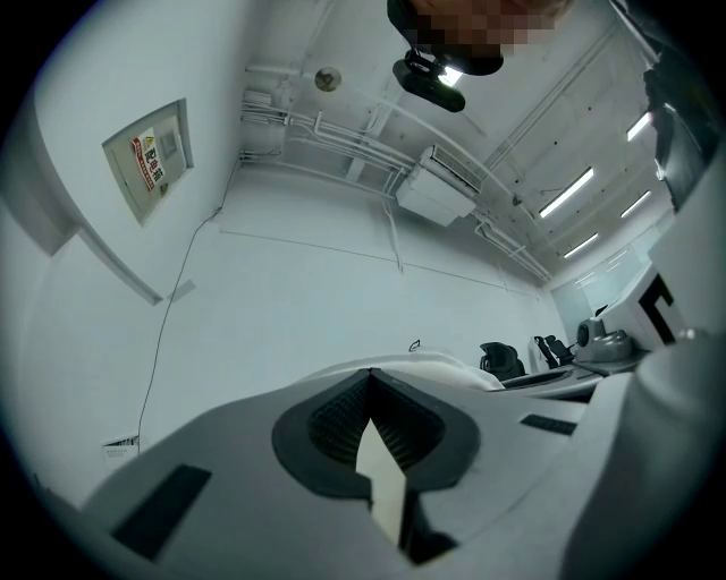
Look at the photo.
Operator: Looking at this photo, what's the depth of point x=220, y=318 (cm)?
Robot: Around 80.8cm.
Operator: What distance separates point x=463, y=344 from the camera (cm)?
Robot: Around 151.0cm.
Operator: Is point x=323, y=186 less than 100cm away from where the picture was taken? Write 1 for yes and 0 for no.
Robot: 0
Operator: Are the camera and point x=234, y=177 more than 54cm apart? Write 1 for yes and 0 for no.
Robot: 1
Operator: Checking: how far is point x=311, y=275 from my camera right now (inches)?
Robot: Around 46.4in.
